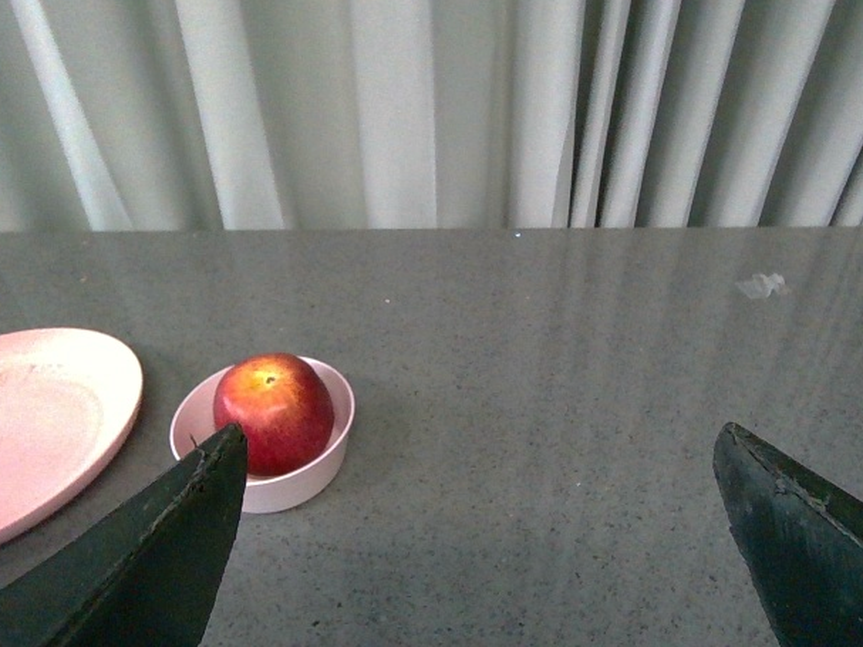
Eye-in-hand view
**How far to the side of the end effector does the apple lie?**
left by 11.0 cm

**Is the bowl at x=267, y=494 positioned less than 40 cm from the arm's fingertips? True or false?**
true

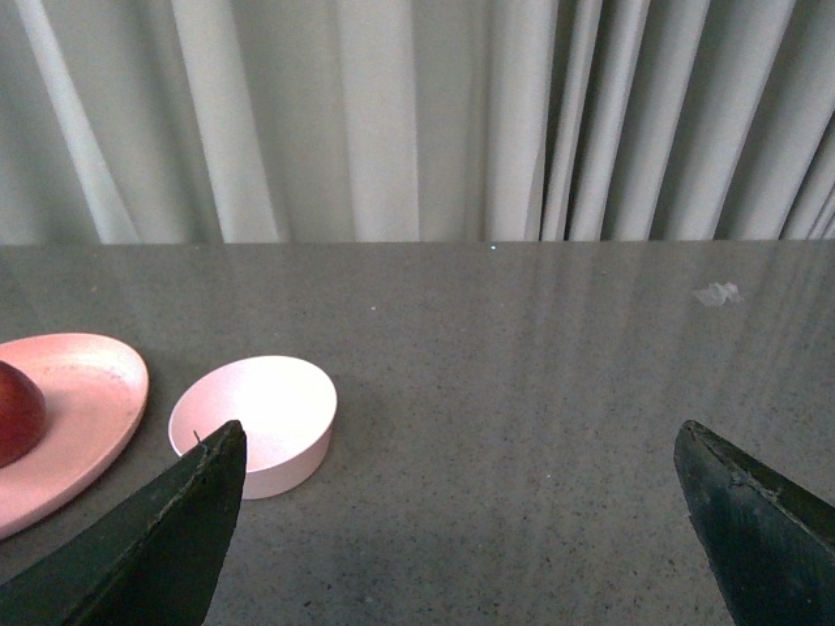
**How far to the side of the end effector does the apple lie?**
left by 30.6 cm

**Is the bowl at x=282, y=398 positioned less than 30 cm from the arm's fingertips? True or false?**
false

